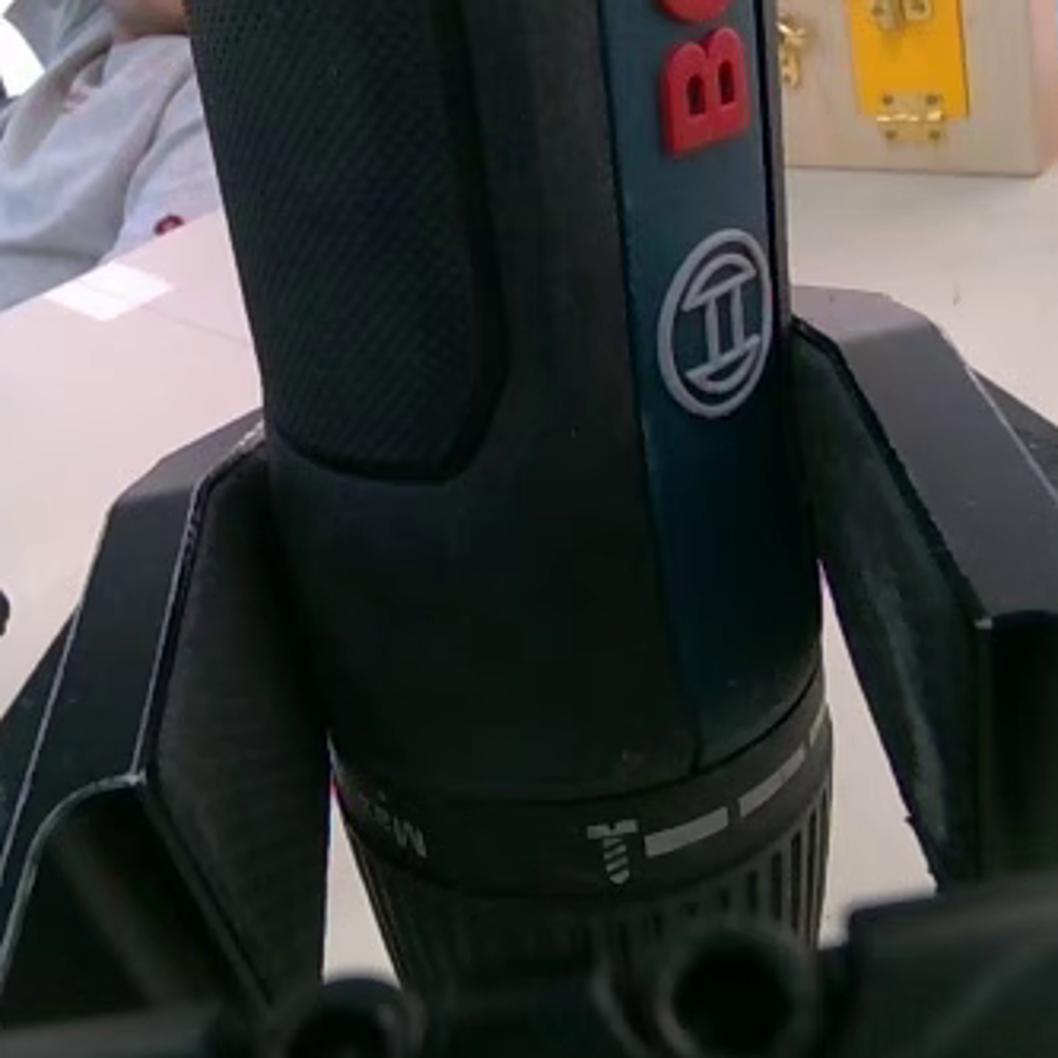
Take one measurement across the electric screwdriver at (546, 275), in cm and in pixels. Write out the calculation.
Physical size ≈ 3.3 cm
Edges: (246, 297), (782, 259)
Apparent size = √((782 − 246)² + (297 − 259)²) = 537 px
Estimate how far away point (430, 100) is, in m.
0.064
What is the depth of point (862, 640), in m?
0.073
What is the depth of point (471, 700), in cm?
7.7
